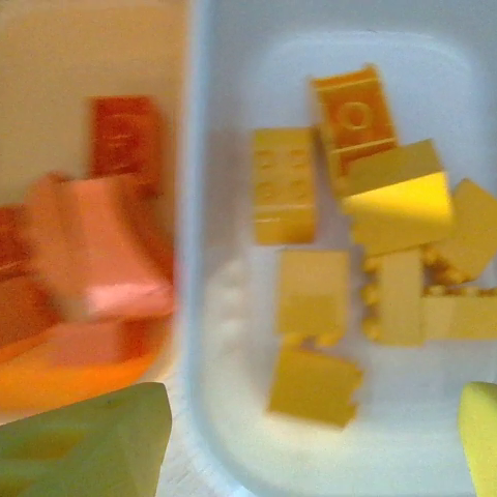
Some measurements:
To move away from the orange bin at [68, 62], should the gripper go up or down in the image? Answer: Down
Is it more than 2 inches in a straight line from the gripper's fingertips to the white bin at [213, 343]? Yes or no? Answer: Yes
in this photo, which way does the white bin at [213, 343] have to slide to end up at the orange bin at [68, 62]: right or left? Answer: Left
